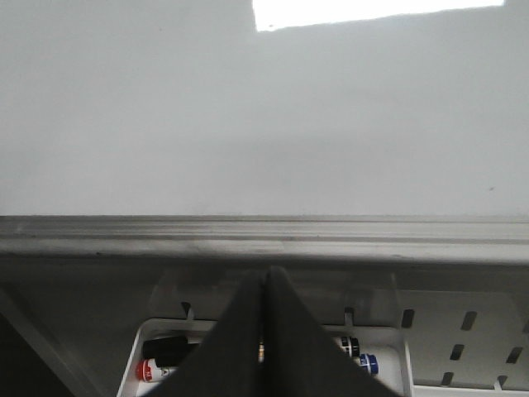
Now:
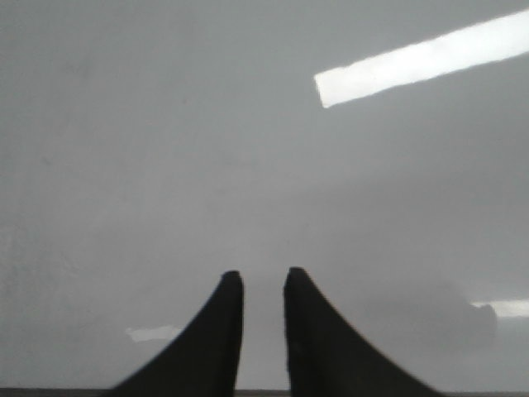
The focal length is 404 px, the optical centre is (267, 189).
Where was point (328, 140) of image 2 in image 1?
out of view
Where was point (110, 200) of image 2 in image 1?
out of view
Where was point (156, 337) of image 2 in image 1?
out of view
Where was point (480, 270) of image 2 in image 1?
[393, 80]
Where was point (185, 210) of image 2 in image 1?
out of view
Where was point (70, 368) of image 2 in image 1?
out of view
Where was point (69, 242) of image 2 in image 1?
out of view
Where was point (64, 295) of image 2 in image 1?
out of view
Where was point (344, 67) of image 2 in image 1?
out of view
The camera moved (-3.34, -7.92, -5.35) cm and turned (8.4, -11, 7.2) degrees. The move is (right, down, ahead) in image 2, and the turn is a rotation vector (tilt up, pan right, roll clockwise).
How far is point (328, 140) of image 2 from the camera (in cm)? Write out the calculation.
Same point in image 1: out of view, so can't triangulate
Estimated depth ≈ 27.6 cm
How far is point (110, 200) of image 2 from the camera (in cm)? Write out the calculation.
Same point in image 1: out of view, so can't triangulate
Estimated depth ≈ 33.2 cm
